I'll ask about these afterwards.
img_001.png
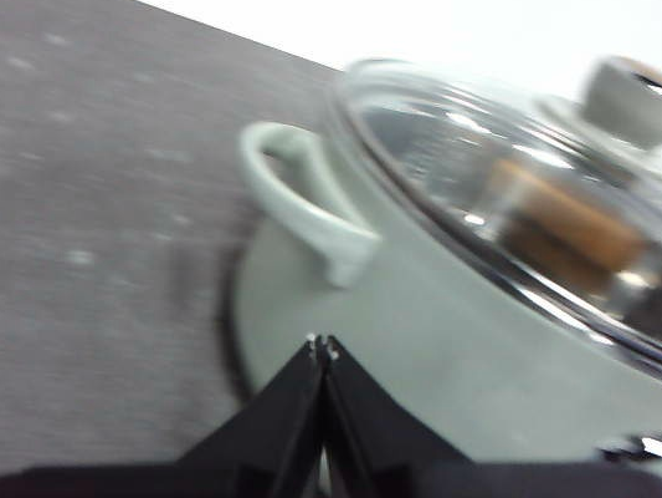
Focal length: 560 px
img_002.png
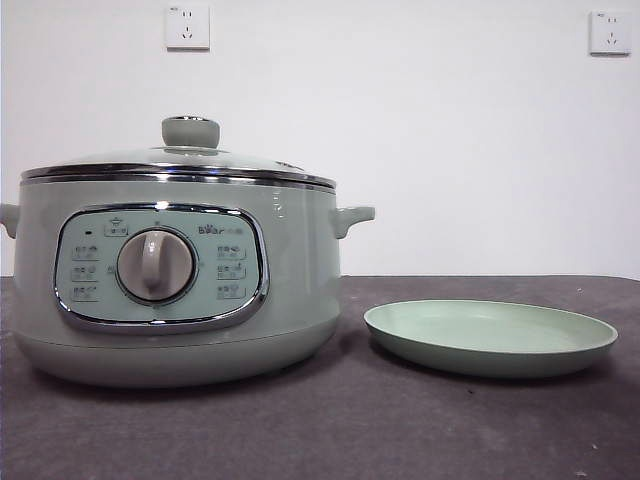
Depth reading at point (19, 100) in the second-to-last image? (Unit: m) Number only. 0.394
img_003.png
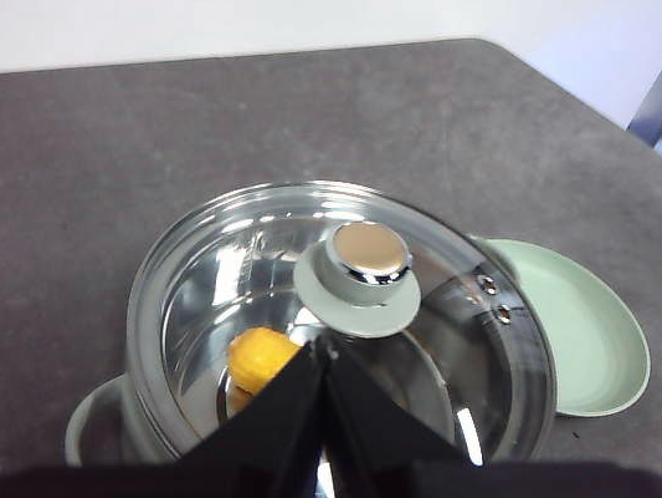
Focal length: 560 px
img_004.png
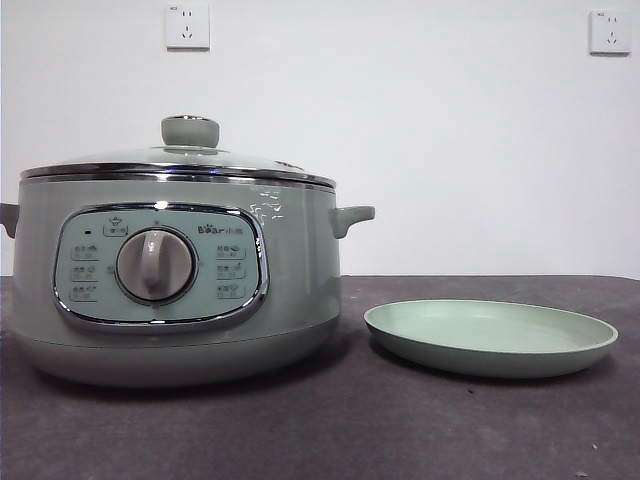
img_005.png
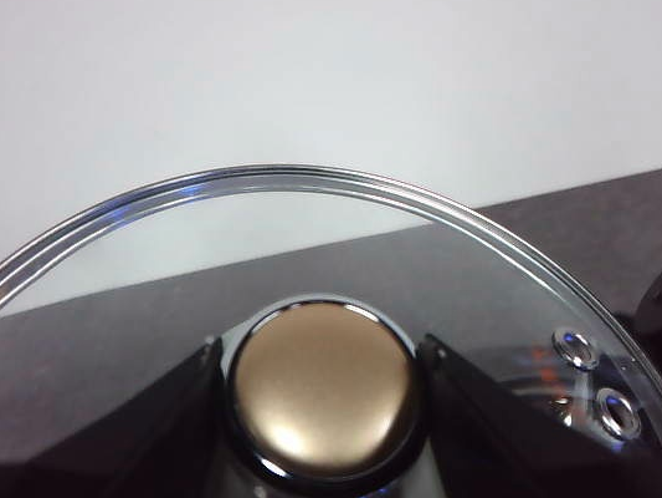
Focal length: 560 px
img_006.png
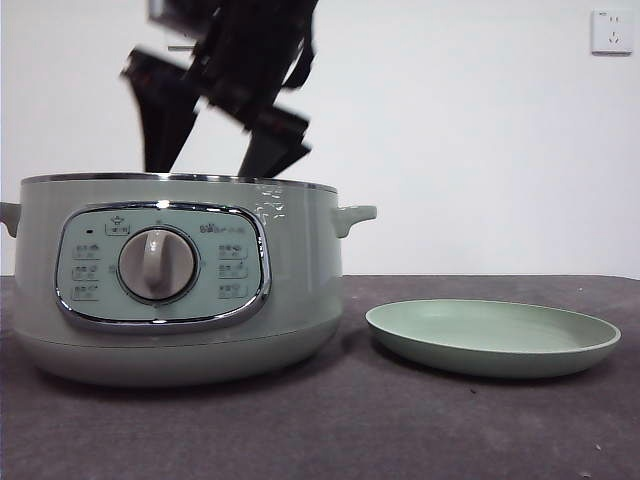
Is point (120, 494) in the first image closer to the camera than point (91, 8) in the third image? yep
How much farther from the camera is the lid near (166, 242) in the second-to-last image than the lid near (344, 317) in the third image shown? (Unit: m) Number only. 0.567
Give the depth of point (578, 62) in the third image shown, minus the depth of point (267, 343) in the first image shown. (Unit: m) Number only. 1.036
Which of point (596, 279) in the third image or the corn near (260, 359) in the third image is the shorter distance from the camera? corn near (260, 359) in the third image
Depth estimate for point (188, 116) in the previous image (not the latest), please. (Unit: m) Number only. 0.776
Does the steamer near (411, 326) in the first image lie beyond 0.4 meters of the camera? nope
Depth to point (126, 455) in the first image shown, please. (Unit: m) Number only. 0.224
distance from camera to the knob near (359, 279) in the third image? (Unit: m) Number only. 0.275
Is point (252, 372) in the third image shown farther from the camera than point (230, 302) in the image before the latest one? nope
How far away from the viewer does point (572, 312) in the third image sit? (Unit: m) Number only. 0.566
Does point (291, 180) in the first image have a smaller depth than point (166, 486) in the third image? nope
